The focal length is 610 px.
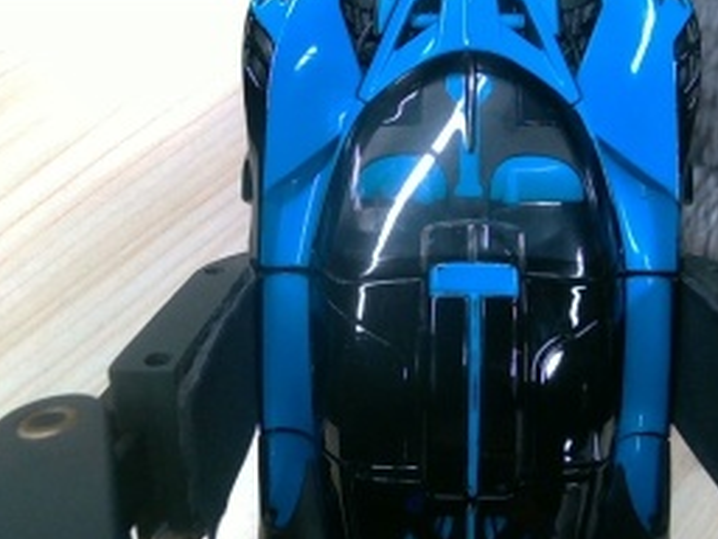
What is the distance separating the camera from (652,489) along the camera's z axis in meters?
0.08

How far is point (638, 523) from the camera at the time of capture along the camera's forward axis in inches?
3.10

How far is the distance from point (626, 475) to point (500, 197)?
1.59 inches

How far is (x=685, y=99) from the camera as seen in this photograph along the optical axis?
78 millimetres

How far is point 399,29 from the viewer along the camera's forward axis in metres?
0.08

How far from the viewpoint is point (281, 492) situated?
0.08 m

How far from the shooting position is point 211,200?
8.32 inches

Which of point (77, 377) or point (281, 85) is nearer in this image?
point (281, 85)

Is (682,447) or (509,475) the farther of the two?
(682,447)

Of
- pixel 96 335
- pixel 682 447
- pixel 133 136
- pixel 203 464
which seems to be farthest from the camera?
pixel 133 136

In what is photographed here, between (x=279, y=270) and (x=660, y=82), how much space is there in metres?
0.06

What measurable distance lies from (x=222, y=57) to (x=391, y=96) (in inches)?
6.88

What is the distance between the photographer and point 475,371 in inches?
2.86

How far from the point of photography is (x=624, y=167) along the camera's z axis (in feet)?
0.26

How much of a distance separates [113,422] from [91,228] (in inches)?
6.20

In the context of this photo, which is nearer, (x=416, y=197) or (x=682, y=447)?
(x=416, y=197)

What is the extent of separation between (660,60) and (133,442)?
0.260 feet

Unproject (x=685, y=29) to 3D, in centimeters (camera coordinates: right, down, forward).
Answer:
(4.4, -3.2, 7.7)

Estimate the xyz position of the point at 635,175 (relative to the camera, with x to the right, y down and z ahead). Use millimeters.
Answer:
(37, -12, 78)

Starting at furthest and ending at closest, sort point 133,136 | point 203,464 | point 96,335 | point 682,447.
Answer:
point 133,136
point 96,335
point 682,447
point 203,464

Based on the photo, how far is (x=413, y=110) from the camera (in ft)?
0.26

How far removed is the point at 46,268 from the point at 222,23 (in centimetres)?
11.4

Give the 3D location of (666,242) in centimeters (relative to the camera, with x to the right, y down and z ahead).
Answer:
(4.1, -0.4, 7.8)
